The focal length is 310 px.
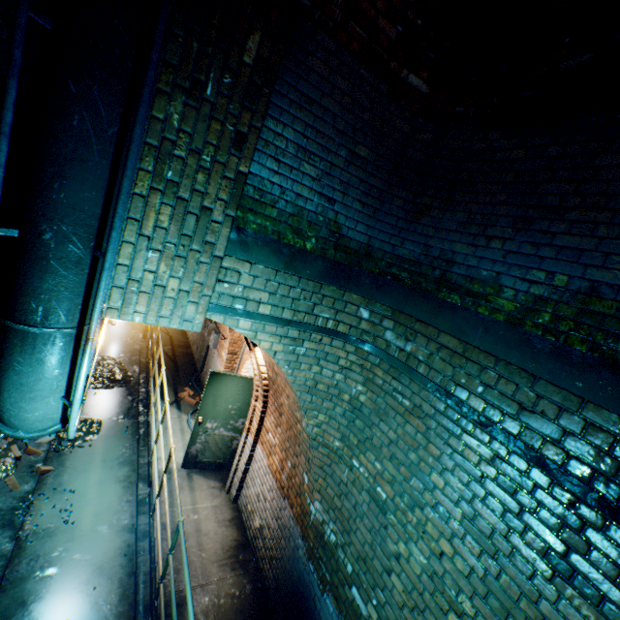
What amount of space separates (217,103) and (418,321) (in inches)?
99.4

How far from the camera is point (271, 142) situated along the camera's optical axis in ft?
8.47

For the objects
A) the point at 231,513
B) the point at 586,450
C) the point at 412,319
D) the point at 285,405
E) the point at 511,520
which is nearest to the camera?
the point at 586,450

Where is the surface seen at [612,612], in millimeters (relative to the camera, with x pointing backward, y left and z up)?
(-1675, -1636, -1636)

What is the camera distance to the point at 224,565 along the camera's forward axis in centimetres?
458

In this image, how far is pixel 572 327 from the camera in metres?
2.07

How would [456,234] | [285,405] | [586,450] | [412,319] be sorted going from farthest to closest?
[285,405] > [412,319] > [456,234] > [586,450]

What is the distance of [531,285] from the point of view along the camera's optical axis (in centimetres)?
232

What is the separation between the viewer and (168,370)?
9164 mm

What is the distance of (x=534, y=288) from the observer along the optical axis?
2.30 metres

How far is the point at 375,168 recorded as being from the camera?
3070mm

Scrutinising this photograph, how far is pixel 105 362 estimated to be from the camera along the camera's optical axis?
10.0m

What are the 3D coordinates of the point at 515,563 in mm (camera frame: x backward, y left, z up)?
(-2070, -1375, -1692)

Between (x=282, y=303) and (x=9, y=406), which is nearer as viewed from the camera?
(x=9, y=406)

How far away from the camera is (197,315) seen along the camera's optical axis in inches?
105

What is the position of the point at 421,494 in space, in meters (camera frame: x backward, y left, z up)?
(-2.72, -0.98, -1.62)

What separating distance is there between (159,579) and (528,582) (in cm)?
416

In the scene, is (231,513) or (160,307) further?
(231,513)

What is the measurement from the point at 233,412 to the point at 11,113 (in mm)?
5346

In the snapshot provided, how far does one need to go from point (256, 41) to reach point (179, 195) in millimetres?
1207

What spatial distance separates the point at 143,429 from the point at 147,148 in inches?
301

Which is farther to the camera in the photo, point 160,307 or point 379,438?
point 379,438

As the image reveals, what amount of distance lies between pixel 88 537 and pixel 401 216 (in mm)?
6997
